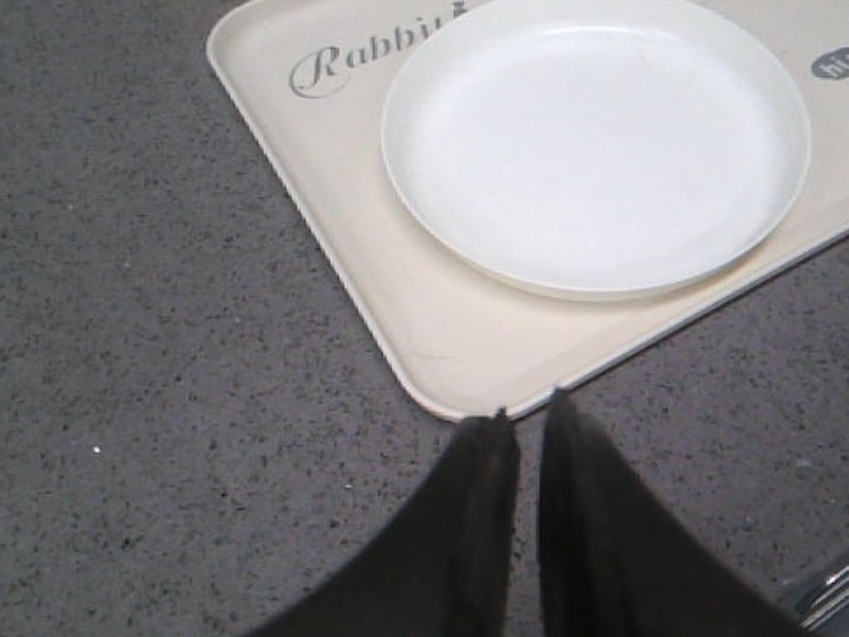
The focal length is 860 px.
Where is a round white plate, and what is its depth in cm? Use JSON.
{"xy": [595, 141], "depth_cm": 38.7}
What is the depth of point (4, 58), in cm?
43.1
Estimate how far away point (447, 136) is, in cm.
38.8
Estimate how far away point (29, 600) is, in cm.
27.8
